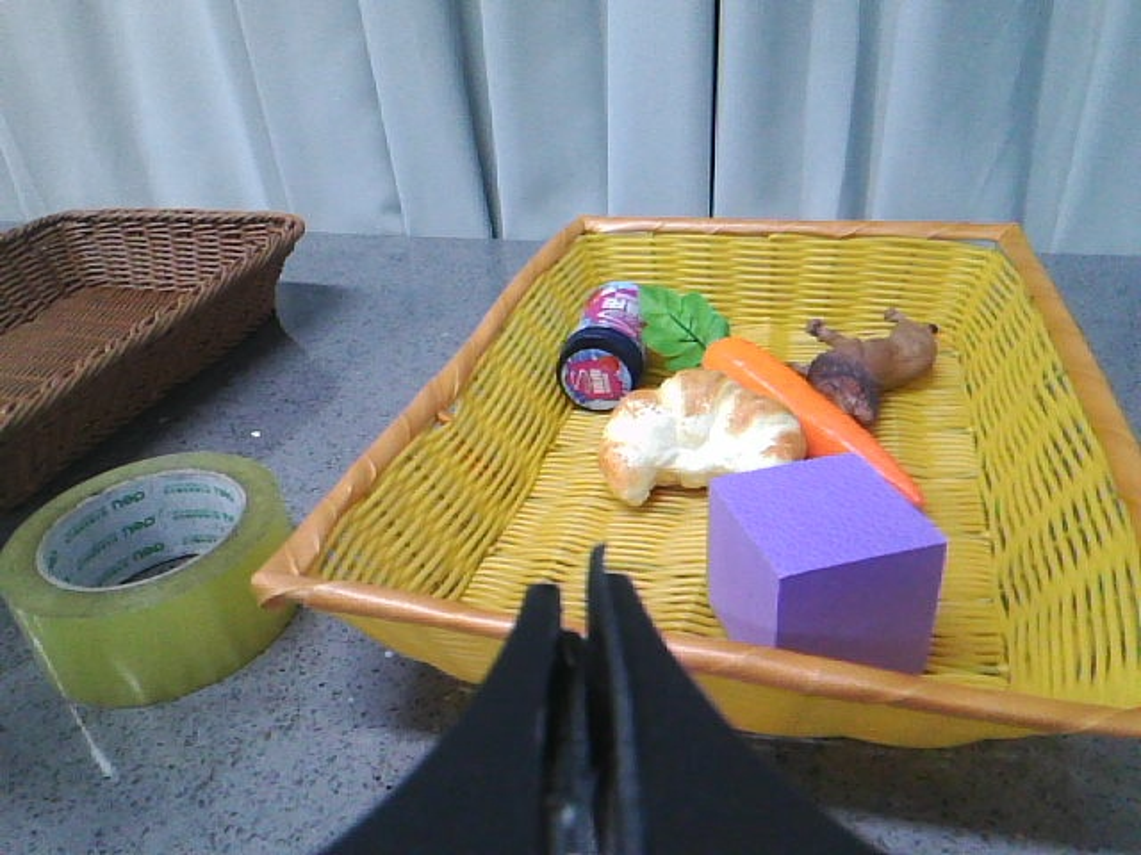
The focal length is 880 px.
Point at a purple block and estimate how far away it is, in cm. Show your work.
Pixel: (826, 561)
Edges: (709, 532), (942, 574)
Size in pixels = √((942 − 709)² + (574 − 532)²) = 237 px
Real size ≈ 8.1 cm
Distance = focal length × real size / size in pixels = 880 × 8.1 / 237 = 30.1 cm
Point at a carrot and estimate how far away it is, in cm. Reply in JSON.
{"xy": [833, 431], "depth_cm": 42.1}
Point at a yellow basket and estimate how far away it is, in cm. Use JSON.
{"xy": [476, 499], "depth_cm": 40.7}
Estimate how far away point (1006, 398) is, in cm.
43.6
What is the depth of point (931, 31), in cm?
62.5
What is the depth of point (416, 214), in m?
0.805
